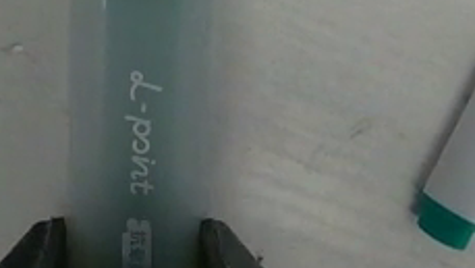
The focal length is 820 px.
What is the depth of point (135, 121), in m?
0.133
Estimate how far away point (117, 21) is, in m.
0.128
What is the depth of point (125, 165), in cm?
13.6
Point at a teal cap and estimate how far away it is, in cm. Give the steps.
Pixel: (451, 229)
Opposite edges: (417, 209), (469, 238)
Apparent size = sqrt((469 - 417)**2 + (238 - 209)**2) = 60 px
Real size ~ 1.0 cm
Distance = focal length * real size / apparent size = 820 * 1.0 / 60 = 13.7 cm
